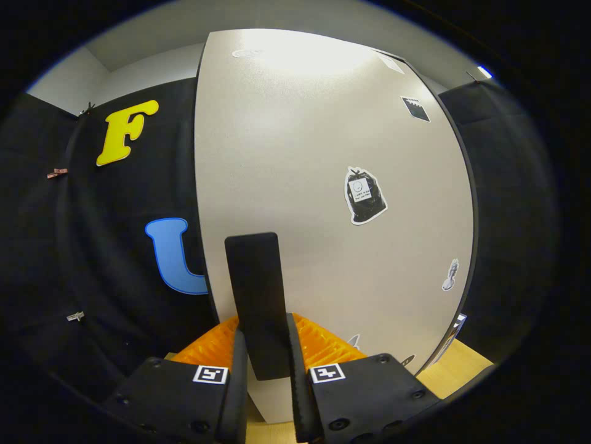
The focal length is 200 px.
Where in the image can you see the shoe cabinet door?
(314, 155)

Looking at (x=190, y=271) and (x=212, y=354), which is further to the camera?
(x=190, y=271)

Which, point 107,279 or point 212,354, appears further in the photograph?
point 107,279

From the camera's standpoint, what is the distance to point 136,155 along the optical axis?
0.498m

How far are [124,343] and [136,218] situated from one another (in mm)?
599

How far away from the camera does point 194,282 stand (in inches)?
21.51

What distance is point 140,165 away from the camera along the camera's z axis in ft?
1.656

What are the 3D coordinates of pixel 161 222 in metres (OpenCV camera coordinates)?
(-0.413, -0.001, 0.528)

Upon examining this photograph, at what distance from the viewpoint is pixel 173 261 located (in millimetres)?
532

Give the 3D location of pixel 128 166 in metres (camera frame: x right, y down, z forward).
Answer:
(-0.561, -0.230, 0.490)

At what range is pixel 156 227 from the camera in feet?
1.715

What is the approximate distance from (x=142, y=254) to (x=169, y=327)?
1.053 feet

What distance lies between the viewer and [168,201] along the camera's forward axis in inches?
21.19

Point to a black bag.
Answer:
[365, 196]

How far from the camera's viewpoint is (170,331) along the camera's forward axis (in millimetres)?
519

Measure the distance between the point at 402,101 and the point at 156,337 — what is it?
3.228 feet

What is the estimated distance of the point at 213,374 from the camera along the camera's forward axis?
0.054 meters

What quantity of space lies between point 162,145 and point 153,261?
44.8cm

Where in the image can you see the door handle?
(255, 295)

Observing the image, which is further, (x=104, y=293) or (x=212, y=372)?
(x=104, y=293)
